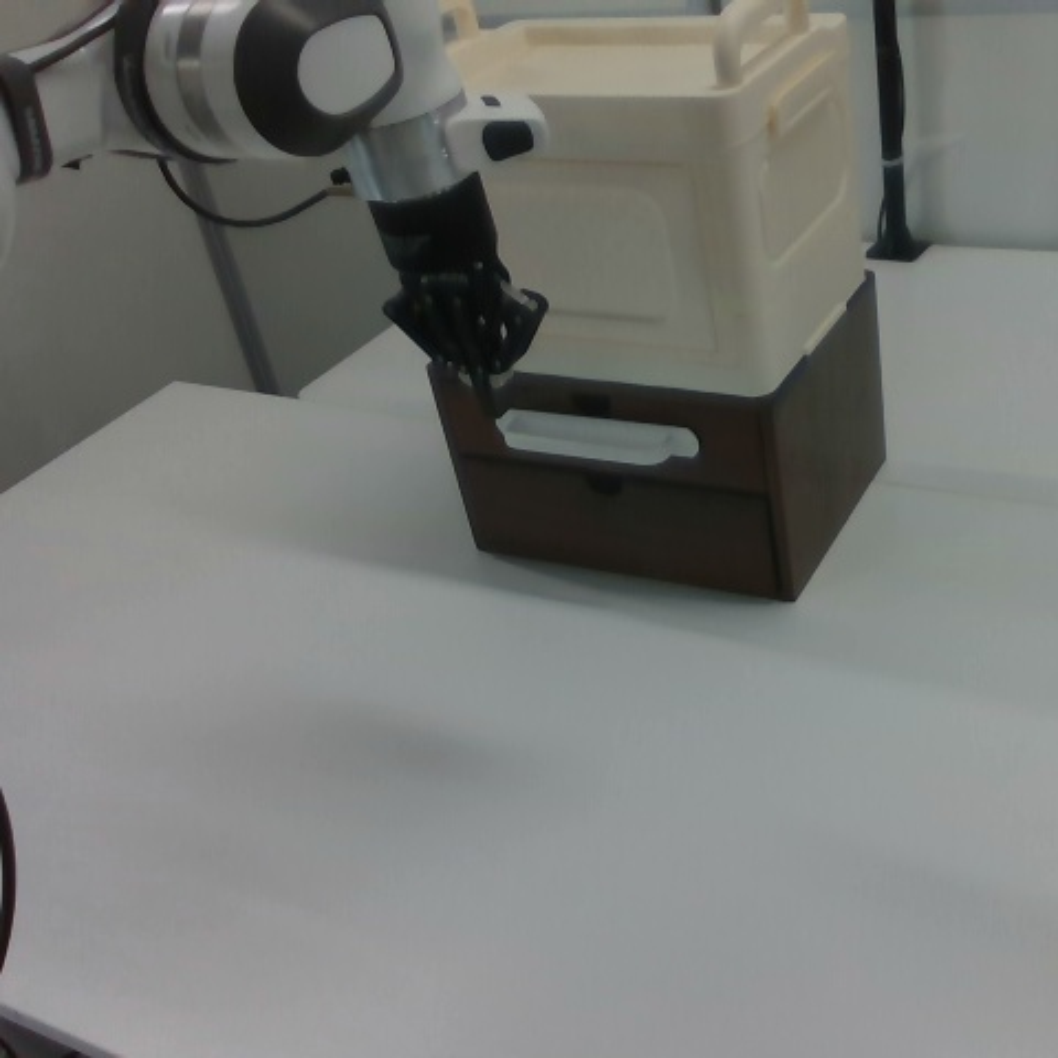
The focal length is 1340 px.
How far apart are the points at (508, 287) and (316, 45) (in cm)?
22.0
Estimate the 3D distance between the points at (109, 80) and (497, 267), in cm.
25.5
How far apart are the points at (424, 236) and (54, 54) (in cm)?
22.9
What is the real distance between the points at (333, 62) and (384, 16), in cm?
5.4
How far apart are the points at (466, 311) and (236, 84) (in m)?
0.230
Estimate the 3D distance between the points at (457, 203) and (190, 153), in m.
0.161
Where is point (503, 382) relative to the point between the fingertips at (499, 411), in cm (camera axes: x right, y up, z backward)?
0.7, 1.9, 2.2
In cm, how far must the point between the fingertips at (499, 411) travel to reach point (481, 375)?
3.7
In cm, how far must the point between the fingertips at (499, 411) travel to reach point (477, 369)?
4.5
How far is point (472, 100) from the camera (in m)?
0.855
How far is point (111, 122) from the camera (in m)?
0.763
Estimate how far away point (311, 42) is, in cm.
71.8
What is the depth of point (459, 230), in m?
0.865
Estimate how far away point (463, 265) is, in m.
0.877
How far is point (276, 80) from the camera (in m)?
0.713
